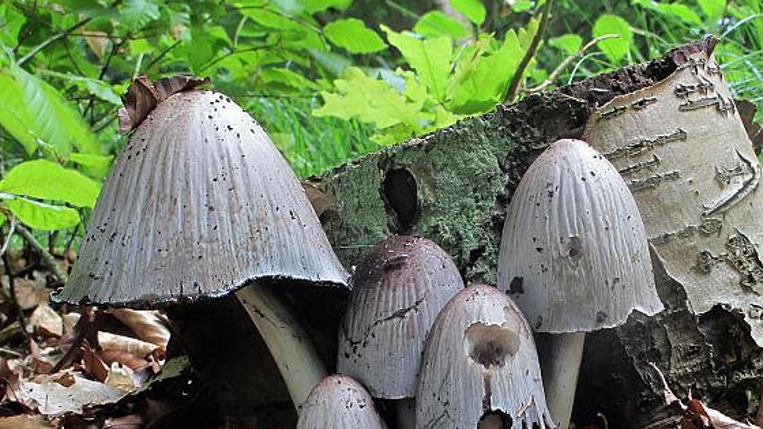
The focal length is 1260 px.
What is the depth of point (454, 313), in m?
0.37
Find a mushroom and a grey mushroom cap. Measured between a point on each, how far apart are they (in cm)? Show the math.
Mushroom: pixel (571, 271), depth ≈ 37.0 cm
Grey mushroom cap: pixel (196, 211), depth ≈ 35.6 cm
Difference across the image ≈ 10.8 cm
Depth difference = 37.0 − 35.6 = 1.4 cm
Total distance = √(difference across the image² + depth difference²) = √(10.8² + 1.4²) = 10.9 cm
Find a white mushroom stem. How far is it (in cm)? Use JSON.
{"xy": [557, 405], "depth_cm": 39.2}
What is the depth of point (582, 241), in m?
0.37
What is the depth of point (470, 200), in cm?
42.4
